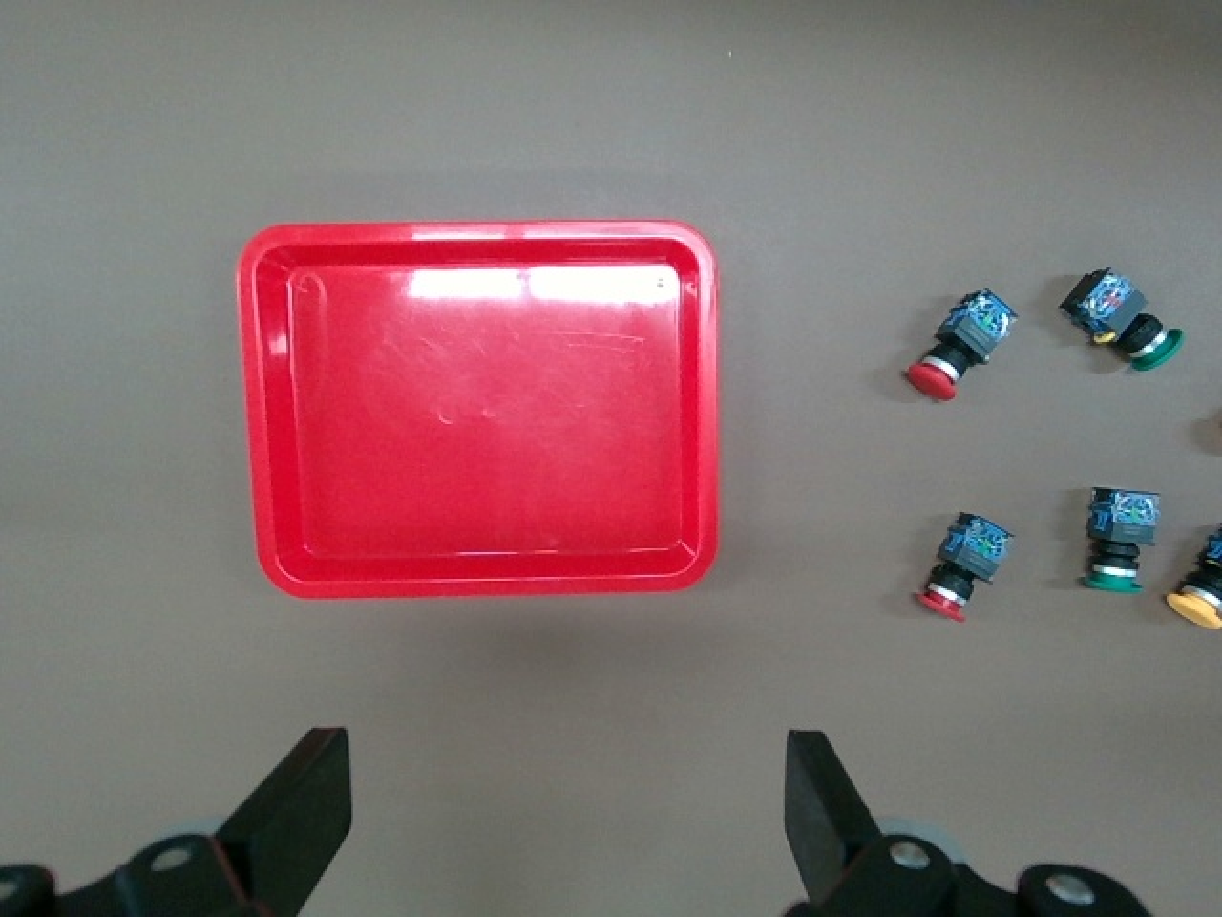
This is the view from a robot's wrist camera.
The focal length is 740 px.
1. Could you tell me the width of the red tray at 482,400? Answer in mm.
325 millimetres
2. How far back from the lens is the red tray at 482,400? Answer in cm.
54.4 centimetres
